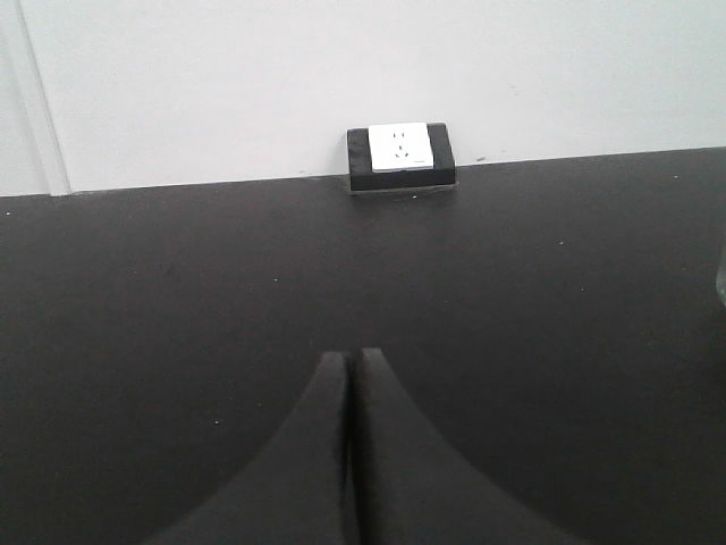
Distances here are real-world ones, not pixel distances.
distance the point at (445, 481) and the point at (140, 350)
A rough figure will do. The distance is about 42 centimeters.
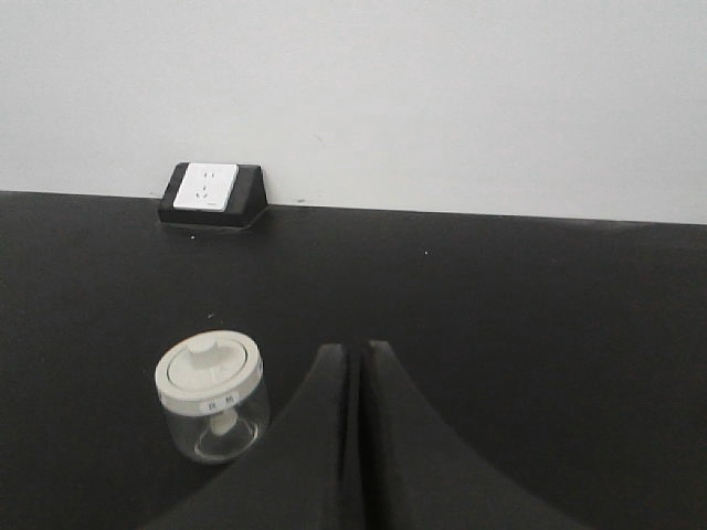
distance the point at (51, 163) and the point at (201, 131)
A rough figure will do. The distance is about 32 centimeters.
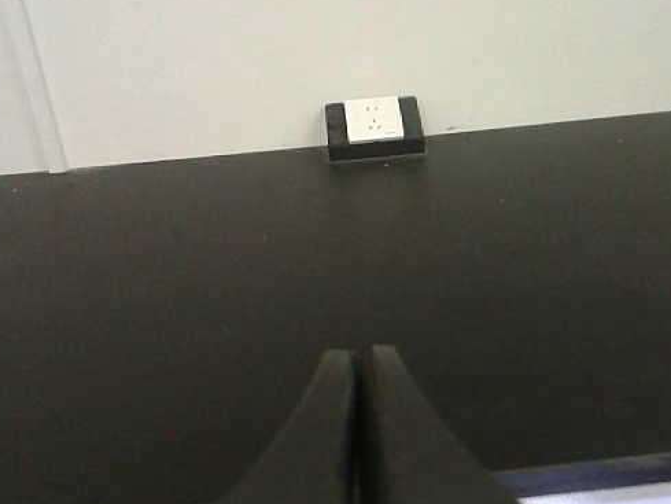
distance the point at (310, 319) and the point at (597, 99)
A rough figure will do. The distance is about 72 centimeters.
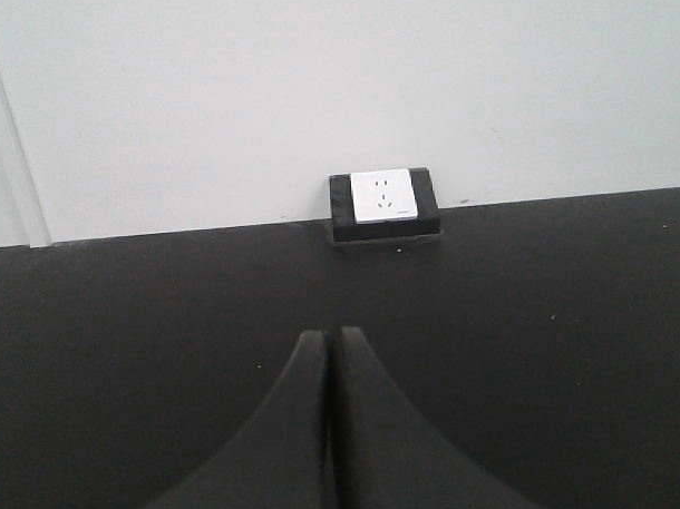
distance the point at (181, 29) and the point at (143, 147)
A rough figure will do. The distance is about 17 centimeters.
